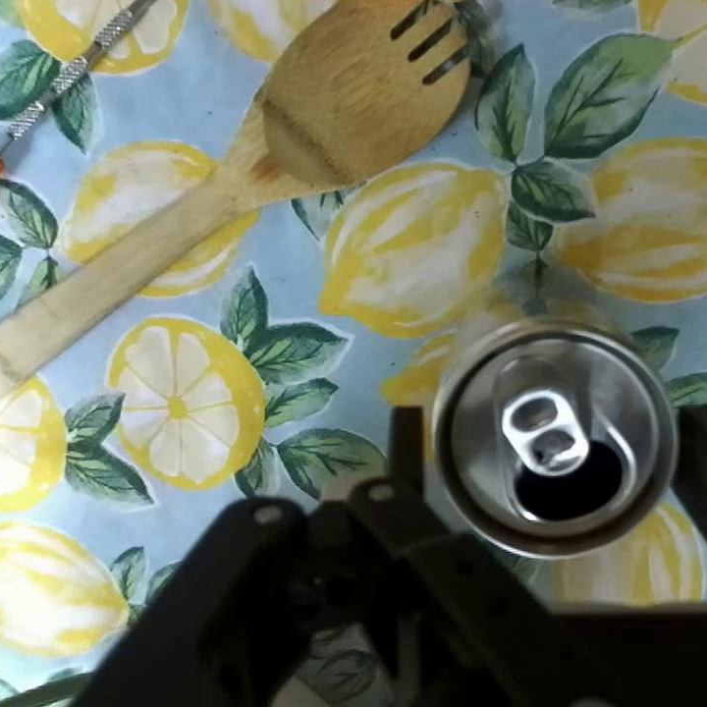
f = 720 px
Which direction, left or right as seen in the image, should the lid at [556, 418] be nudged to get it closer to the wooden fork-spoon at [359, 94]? left
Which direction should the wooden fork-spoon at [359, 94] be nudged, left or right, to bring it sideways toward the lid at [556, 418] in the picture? right
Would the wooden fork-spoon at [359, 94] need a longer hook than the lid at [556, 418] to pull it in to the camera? yes
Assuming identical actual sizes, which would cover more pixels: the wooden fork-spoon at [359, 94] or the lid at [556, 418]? the lid
